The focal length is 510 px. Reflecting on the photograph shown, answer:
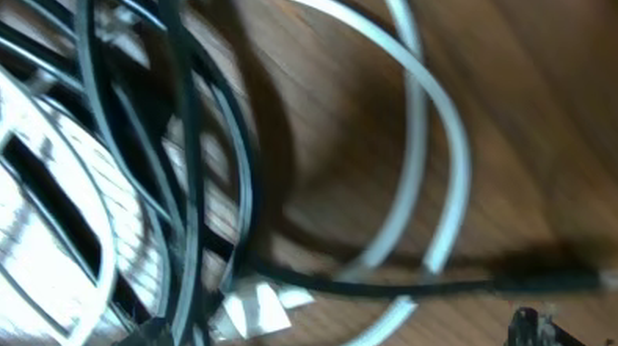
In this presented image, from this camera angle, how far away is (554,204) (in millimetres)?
131

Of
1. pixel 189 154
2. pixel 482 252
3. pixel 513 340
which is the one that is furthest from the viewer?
pixel 482 252

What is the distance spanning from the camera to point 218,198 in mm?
131

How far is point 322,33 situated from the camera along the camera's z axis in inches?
4.63

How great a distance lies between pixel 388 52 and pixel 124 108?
0.061 metres

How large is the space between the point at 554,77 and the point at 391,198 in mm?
49

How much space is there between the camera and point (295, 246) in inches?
5.32

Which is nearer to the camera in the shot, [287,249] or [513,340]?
[513,340]

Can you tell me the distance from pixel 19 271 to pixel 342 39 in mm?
105

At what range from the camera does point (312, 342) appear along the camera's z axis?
14.5 centimetres

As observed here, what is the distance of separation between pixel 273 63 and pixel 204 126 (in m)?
0.023

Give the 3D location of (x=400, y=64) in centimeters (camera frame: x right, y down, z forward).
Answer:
(2.2, -2.5, 12.0)

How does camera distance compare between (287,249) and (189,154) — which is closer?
(189,154)

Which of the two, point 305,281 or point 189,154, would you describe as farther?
point 305,281

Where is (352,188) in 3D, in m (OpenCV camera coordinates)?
(0.011, 0.004, 0.130)

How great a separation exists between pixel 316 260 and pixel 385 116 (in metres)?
0.043

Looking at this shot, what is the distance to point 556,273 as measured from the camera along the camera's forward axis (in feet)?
0.450

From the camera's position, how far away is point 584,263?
0.136 metres

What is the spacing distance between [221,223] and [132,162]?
29 mm

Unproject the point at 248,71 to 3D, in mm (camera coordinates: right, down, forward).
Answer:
(-14, -24, 121)

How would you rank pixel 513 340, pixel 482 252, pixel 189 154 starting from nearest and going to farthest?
1. pixel 513 340
2. pixel 189 154
3. pixel 482 252

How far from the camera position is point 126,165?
115mm

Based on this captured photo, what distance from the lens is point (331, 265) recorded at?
0.137 metres
